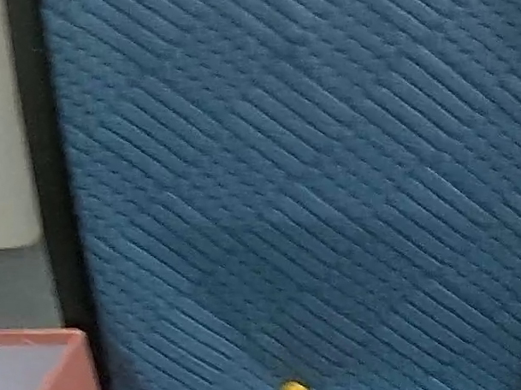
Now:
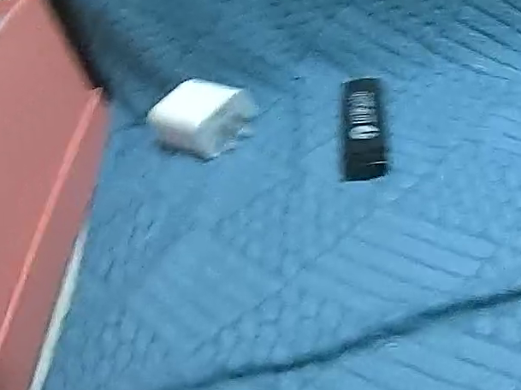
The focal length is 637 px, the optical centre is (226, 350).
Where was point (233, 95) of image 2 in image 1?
out of view
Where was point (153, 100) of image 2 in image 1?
out of view
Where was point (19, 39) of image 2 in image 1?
[65, 382]
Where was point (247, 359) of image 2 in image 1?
out of view
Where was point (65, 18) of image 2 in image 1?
[99, 357]
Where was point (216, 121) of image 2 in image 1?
out of view
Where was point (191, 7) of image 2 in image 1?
[197, 373]
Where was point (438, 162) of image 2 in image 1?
out of view
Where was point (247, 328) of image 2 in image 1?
out of view
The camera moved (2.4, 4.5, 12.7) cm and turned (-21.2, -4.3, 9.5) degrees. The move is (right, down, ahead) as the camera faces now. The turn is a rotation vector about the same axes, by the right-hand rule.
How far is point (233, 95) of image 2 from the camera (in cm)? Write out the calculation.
In image 1: out of view, so can't triangulate
Depth ~ 34.7 cm
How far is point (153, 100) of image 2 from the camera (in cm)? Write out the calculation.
In image 1: out of view, so can't triangulate
Depth ~ 38.5 cm
